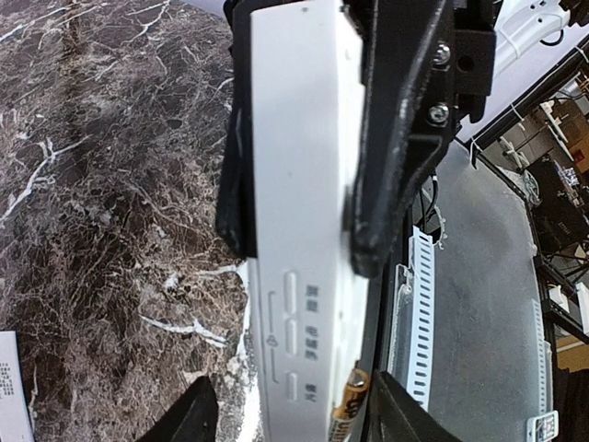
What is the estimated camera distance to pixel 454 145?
0.61m

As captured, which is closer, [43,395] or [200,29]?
[43,395]

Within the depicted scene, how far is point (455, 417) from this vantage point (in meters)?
0.29

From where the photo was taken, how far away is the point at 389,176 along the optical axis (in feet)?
0.18

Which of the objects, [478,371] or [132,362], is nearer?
[132,362]

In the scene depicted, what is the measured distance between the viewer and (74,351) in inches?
7.27

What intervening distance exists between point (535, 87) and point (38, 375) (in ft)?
2.79

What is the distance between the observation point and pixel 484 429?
0.990 feet

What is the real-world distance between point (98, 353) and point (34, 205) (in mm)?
139

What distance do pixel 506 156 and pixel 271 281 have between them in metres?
3.87

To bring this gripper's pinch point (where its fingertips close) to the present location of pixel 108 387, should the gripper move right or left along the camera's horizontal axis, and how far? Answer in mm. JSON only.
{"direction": "left", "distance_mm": 134}

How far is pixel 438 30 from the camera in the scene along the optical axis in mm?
61

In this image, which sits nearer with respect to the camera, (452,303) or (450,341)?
(450,341)

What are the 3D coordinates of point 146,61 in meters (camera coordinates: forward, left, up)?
(0.347, 0.182, 0.209)

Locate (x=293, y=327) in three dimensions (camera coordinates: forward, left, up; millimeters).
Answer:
(67, -1, -23)

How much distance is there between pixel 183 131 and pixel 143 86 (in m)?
0.09

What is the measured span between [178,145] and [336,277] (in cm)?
29.3

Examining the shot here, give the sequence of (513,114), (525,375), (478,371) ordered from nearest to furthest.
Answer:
(478,371), (525,375), (513,114)

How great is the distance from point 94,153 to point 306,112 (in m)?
0.29

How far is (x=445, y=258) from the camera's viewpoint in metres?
0.41

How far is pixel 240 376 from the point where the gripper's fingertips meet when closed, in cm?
16.2

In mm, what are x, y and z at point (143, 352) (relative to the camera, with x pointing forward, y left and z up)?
(209, 109, -98)

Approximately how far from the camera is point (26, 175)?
0.723 ft

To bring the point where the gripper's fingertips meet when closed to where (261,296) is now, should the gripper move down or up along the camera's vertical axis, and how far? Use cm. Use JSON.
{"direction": "up", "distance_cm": 3.8}

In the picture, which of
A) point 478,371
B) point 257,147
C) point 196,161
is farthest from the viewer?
point 478,371

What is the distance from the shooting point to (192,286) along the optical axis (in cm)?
25.1

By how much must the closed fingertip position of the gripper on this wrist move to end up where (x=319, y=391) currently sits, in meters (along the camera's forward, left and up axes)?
(-0.023, -0.006, 0.013)
